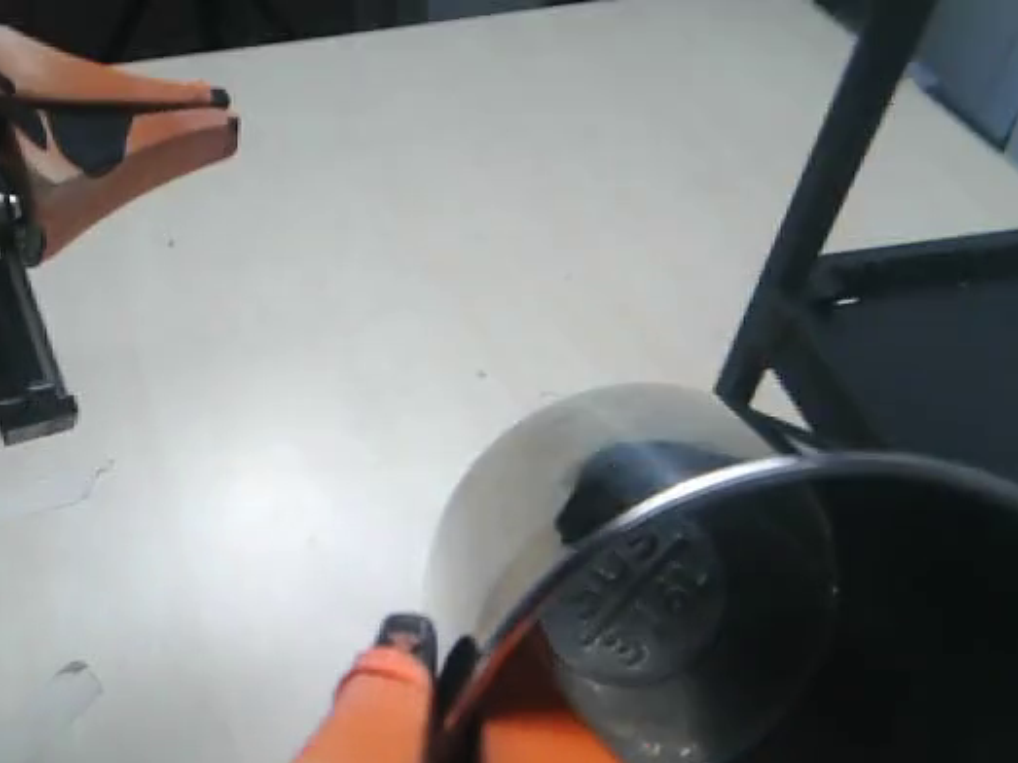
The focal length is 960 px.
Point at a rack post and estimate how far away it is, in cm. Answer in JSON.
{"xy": [830, 215], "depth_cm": 27.0}
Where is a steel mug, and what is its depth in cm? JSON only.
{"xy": [695, 584], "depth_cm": 15.2}
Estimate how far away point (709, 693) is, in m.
0.15
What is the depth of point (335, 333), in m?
0.53
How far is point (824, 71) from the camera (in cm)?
73.5
